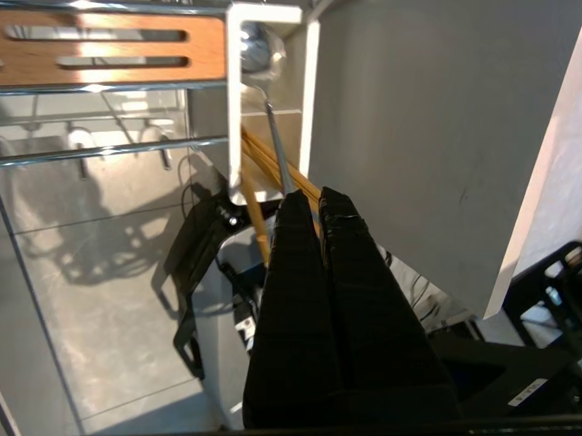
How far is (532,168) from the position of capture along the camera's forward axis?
0.210 meters

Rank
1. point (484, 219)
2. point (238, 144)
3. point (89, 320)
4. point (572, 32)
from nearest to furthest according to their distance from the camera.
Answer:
point (572, 32)
point (484, 219)
point (238, 144)
point (89, 320)

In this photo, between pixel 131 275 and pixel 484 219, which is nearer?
pixel 484 219

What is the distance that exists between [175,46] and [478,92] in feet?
0.725

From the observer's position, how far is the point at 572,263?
2.060 ft

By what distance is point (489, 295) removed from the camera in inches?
9.93

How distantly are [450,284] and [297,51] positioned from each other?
0.745ft

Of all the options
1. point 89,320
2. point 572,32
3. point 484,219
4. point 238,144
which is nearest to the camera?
point 572,32

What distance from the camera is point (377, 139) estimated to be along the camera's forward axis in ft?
1.101

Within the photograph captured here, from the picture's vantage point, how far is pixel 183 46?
1.009 feet

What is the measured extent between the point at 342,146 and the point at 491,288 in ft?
0.639

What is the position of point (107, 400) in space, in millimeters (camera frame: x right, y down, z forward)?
(-535, 533, 1122)

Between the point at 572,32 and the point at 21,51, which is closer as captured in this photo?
the point at 572,32

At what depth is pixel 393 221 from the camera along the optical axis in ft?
1.096

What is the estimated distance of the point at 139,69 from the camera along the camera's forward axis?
30.1 centimetres

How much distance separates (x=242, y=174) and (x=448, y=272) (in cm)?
19.1

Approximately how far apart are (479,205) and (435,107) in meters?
0.073

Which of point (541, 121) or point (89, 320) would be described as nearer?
point (541, 121)

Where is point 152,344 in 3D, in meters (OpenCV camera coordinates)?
(-0.401, 0.367, 1.121)

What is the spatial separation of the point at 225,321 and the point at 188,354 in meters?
0.120

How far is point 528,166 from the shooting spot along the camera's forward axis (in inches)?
8.36

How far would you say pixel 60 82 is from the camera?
286 millimetres

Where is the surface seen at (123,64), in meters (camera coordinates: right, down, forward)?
(-0.129, -0.118, 0.302)
